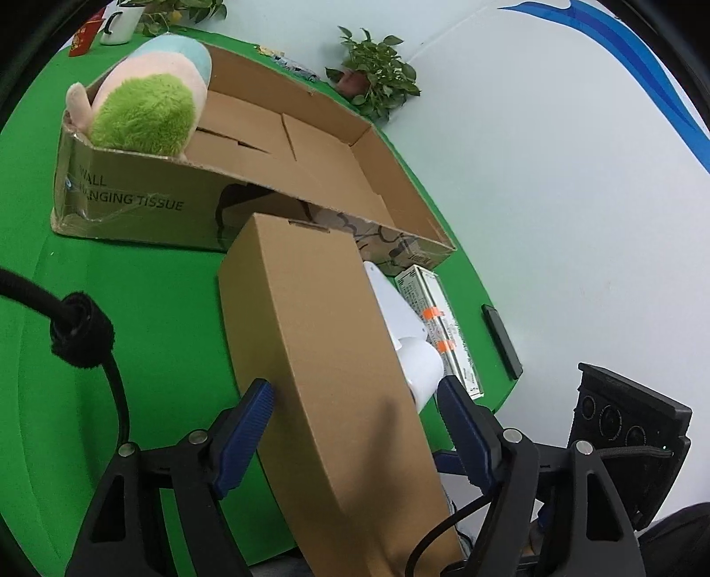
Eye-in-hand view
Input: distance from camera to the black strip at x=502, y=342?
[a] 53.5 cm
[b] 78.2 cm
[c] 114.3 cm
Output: [a]
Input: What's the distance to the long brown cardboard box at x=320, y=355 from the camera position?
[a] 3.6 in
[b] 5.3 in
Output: [b]
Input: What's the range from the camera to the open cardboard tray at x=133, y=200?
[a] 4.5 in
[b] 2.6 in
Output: [a]
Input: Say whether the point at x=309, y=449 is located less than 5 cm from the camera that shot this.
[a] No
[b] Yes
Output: [a]
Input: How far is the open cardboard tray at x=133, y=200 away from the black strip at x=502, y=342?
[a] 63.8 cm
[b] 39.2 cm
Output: [a]
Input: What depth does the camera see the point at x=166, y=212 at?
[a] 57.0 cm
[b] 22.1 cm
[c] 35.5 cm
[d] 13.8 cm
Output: [d]
